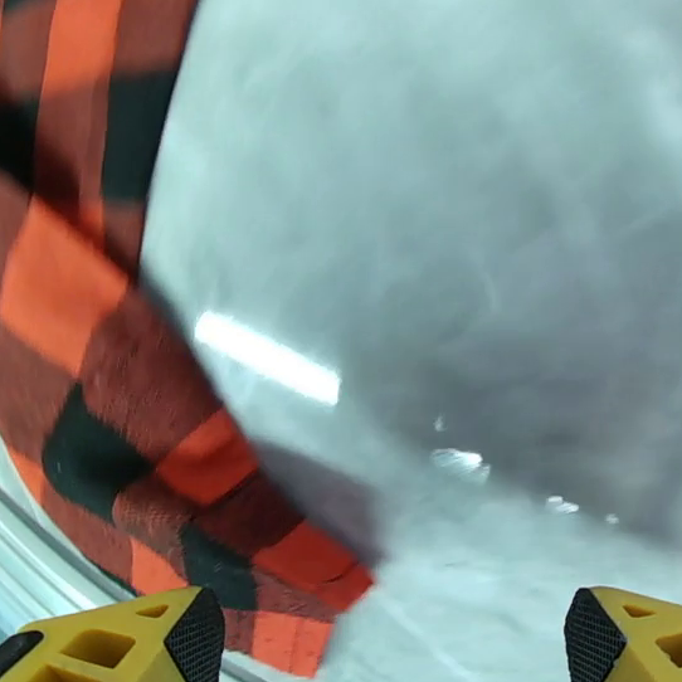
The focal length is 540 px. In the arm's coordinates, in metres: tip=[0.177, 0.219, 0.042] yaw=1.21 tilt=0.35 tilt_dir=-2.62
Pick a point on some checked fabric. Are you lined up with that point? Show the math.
Checked fabric: pixel (50, 82)
Where the gripper would land: (440, 526)
Gap right in the image ~ -0.116 m
Gap up in the image ~ 0.121 m
Image right, in the arm's axes = (cos(yaw), sin(yaw)) = (cos(1.21), sin(1.21)) = (0.353, 0.936)
Image up, in the arm's axes = (-sin(yaw), cos(yaw)) = (-0.936, 0.353)
Move = gap right * image right + gap up * image up = -0.116 * (0.353, 0.936) + 0.121 * (-0.936, 0.353) = (-0.154, -0.066) m
Target = tip + move = (0.177, 0.219) + (-0.154, -0.066) = (0.023, 0.153) m
Distance to move = sqrt((-0.154)**2 + (-0.066)**2) = 0.168 m
Lined up (within 0.02 m)? 0.168 >= 0.02, so no
